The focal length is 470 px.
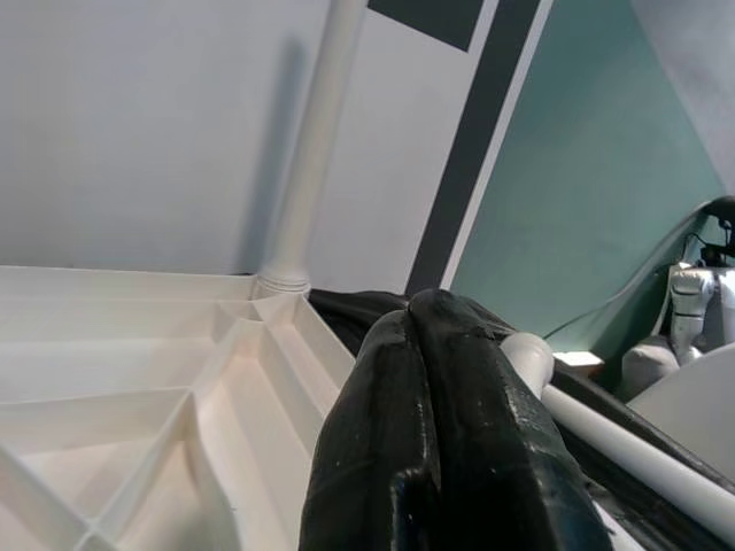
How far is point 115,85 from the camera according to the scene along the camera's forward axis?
1.304 ft

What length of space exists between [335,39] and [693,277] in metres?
1.203

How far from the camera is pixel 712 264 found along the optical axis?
1194mm

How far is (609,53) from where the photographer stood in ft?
2.697

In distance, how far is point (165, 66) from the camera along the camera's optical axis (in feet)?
1.335

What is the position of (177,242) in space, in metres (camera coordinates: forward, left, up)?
(0.475, 0.197, 0.039)

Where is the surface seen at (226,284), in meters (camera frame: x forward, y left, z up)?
(0.339, 0.104, -0.003)

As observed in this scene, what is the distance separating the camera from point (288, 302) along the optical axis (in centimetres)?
34.6

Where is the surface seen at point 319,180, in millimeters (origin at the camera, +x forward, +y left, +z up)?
(344, 36, 74)

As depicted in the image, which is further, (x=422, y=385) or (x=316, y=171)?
(x=316, y=171)

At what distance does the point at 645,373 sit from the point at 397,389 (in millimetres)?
1290

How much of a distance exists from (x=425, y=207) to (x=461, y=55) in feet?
0.627

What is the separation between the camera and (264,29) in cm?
42.6

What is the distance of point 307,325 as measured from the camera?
337mm

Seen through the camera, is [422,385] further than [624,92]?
No

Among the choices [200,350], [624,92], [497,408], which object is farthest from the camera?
[624,92]

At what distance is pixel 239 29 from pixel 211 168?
0.432 ft

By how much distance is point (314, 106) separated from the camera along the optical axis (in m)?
0.331

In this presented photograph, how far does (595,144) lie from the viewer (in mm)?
883

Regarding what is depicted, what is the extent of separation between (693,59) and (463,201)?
0.646 m

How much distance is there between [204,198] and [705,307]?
1.240m

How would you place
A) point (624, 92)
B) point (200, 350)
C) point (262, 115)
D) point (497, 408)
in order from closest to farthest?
point (497, 408) → point (200, 350) → point (262, 115) → point (624, 92)
